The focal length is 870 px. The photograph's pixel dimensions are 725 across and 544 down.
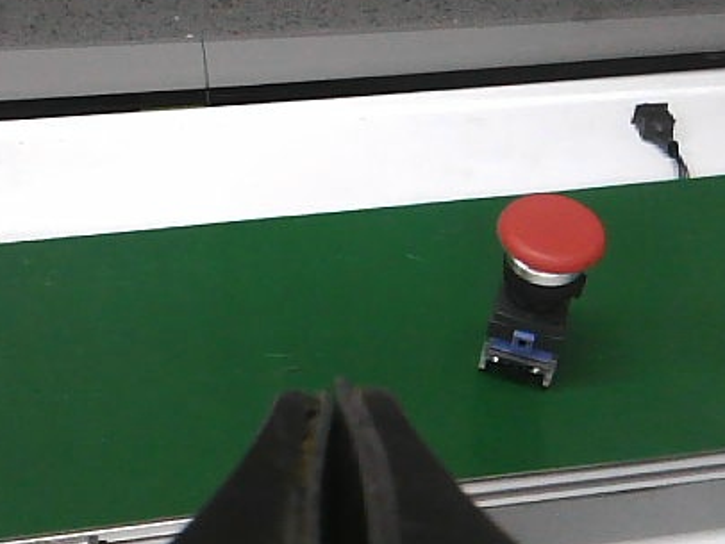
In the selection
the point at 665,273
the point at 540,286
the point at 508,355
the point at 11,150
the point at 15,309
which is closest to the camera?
the point at 540,286

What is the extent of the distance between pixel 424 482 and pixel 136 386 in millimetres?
285

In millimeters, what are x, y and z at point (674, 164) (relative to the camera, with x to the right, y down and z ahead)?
(197, -68, 562)

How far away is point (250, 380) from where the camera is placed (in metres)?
0.360

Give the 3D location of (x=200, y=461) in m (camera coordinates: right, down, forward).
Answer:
(-0.062, 0.072, 0.335)

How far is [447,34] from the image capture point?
0.579m

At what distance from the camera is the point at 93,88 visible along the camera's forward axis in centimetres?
56.9

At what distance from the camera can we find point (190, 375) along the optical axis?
36.0cm

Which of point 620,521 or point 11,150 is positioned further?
point 11,150

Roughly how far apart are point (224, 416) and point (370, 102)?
30.5 cm

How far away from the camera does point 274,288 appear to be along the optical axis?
39.2 centimetres

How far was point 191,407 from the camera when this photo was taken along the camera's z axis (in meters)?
0.351

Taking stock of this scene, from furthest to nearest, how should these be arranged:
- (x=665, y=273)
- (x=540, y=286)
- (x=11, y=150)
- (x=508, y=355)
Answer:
(x=11, y=150) → (x=665, y=273) → (x=508, y=355) → (x=540, y=286)

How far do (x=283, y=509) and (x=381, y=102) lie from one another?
1.737ft

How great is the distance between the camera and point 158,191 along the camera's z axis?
1.731 ft

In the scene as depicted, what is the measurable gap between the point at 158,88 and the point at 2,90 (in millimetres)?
98

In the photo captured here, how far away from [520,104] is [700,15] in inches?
5.12

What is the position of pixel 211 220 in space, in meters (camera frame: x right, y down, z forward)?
(-0.089, -0.031, 0.515)

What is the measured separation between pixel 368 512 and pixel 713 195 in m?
0.401

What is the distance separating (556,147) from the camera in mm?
569

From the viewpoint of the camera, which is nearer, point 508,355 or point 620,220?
point 508,355

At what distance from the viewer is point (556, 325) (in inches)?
13.24
